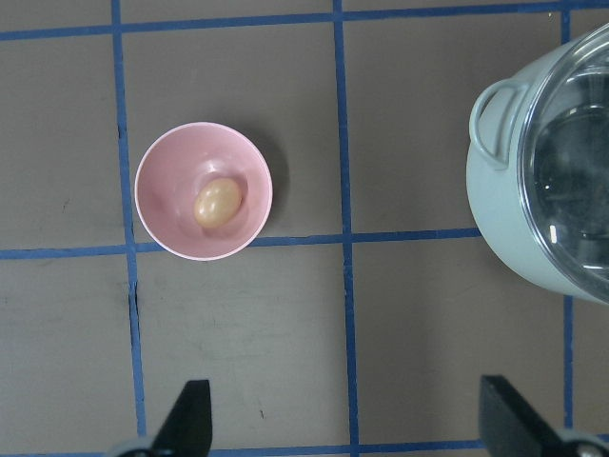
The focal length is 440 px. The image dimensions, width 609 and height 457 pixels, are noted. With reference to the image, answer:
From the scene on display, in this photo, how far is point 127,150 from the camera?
481 mm

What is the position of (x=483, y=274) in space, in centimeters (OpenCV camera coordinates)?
(19.1, 5.1, 48.1)

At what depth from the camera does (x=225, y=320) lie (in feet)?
1.604

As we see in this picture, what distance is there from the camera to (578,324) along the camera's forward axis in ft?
1.581

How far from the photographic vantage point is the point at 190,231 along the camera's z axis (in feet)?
1.523

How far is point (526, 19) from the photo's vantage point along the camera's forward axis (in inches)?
18.35

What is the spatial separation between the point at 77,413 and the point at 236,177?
1.064ft

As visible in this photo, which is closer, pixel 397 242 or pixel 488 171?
pixel 488 171

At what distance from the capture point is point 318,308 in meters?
0.486

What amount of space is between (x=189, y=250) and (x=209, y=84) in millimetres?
182

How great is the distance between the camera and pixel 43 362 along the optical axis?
0.496 m

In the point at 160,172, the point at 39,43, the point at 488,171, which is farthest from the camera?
the point at 39,43

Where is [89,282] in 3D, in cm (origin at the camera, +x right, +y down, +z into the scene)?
(-24.4, 6.1, 49.0)

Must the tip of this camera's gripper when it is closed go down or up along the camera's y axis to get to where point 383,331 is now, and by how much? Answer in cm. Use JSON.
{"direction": "down", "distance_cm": 5.7}

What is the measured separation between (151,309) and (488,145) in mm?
384

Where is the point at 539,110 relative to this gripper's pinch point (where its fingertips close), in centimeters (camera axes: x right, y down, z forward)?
(17.0, -15.1, 18.6)

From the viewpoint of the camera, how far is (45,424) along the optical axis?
0.500 m

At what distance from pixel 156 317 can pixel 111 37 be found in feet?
1.015

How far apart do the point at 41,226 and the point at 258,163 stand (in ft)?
0.854

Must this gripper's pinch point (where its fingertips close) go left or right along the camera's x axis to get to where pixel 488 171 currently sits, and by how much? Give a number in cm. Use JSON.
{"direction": "right", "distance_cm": 14.7}

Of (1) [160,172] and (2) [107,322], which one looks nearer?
(1) [160,172]

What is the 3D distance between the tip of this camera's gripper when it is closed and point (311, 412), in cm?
36.4

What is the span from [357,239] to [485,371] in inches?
8.06

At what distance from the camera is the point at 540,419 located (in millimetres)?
116

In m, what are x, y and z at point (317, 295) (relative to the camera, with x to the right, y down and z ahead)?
(0.010, 0.075, 0.485)

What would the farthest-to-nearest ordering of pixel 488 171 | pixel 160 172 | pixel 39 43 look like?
pixel 39 43 > pixel 160 172 > pixel 488 171

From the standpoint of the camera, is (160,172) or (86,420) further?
(86,420)
